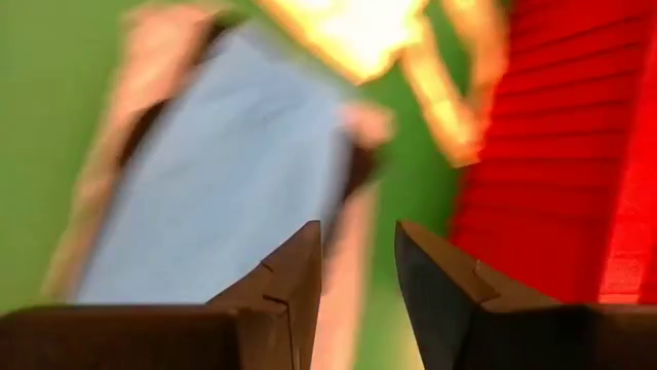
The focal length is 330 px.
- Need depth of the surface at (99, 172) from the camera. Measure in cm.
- 25.6cm.
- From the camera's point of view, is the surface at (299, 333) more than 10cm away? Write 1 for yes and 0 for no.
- 0
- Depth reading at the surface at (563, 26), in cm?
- 41.5cm.
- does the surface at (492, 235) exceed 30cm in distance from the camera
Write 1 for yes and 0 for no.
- 1
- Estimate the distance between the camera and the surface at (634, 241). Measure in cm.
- 31.4cm.
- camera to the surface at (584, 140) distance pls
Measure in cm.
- 35.4cm.
